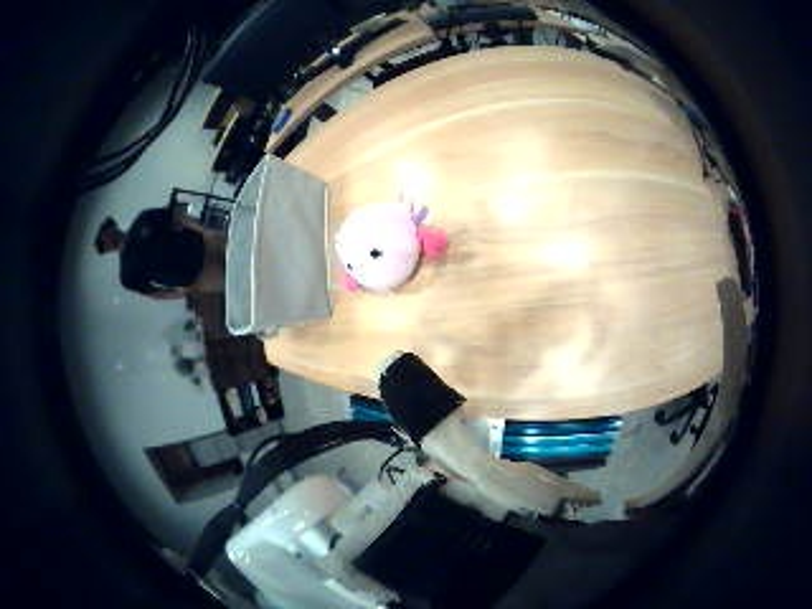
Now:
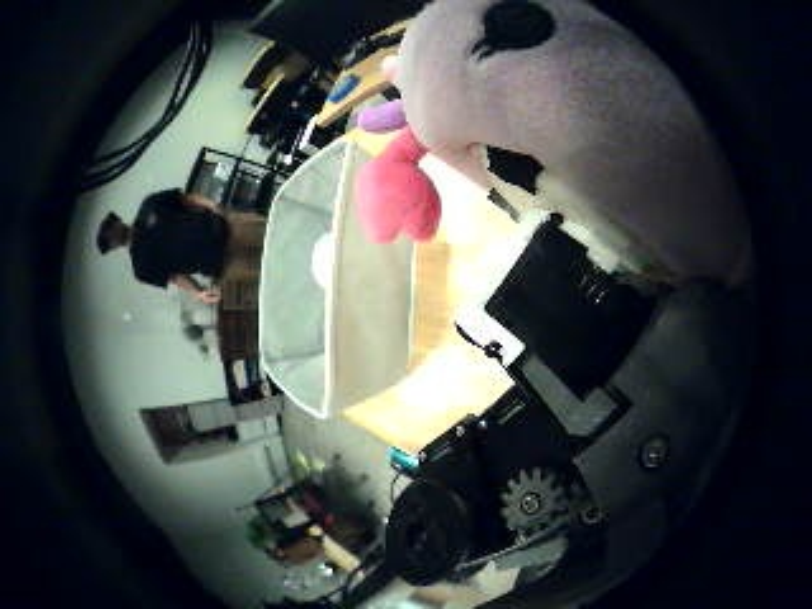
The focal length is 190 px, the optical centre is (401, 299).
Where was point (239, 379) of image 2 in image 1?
[234, 407]
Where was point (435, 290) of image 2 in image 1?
hidden
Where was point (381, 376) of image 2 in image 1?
[302, 305]
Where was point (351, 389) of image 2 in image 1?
[272, 306]
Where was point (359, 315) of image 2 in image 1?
[276, 254]
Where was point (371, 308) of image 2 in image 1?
[286, 251]
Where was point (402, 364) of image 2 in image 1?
[323, 301]
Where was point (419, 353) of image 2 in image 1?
[336, 292]
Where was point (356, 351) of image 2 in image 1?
[275, 278]
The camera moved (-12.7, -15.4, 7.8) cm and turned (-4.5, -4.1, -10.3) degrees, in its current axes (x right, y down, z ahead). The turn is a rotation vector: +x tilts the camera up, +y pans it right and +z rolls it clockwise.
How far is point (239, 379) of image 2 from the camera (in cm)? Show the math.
Match in image 1: (234, 407)
Lens distortion: too large to triangulate
Estimated depth ≈ 166.1 cm
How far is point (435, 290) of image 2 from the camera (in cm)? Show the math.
Match in image 1: hidden, so can't triangulate
Estimated depth ≈ 28.8 cm
